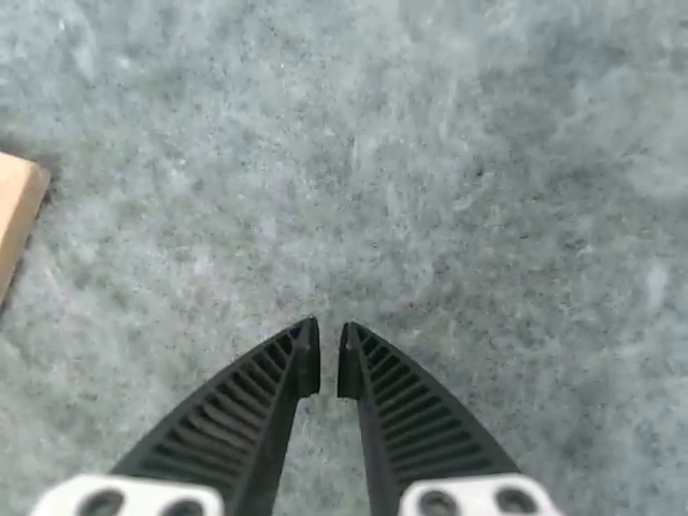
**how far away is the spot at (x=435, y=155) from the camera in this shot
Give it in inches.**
about 5.8 in

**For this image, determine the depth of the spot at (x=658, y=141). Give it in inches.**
about 5.7 in

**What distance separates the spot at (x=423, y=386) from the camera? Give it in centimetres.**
about 10.3 cm

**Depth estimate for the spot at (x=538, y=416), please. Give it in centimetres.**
about 13.6 cm

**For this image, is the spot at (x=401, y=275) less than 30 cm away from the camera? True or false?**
true

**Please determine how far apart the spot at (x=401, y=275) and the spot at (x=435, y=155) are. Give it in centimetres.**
about 3.8 cm

